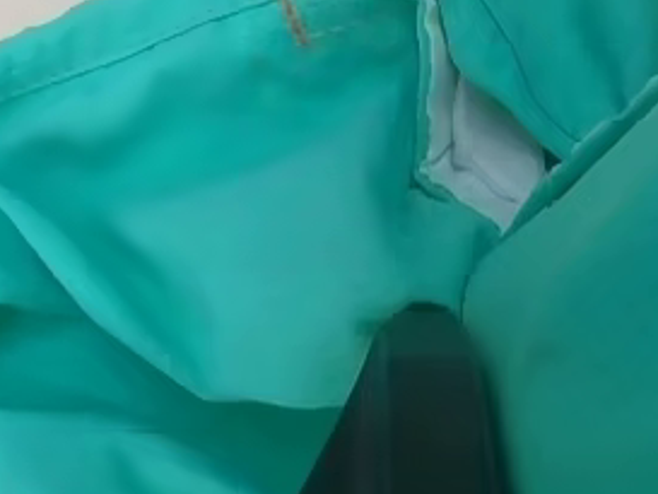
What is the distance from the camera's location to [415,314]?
0.266 ft

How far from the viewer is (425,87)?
112 mm

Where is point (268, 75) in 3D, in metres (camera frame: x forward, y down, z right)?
(0.118, -0.021, -0.007)

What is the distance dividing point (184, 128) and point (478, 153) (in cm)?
3.8

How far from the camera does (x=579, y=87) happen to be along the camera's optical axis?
10.8 cm

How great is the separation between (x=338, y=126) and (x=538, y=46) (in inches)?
1.01

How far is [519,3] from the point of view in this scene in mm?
114

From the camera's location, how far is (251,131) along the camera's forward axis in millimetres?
119

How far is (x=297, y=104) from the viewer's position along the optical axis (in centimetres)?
11.7

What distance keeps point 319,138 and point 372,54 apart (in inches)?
0.47

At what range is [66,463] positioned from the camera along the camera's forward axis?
10.8 cm

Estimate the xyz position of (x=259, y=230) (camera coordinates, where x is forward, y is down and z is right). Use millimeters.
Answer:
(113, -2, -8)

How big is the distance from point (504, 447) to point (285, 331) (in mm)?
41

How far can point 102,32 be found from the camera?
0.428ft

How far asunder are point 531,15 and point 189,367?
0.06 m

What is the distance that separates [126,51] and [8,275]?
33 mm

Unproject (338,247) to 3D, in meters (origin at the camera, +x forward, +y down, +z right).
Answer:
(0.107, 0.000, 0.001)

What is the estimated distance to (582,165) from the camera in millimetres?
94
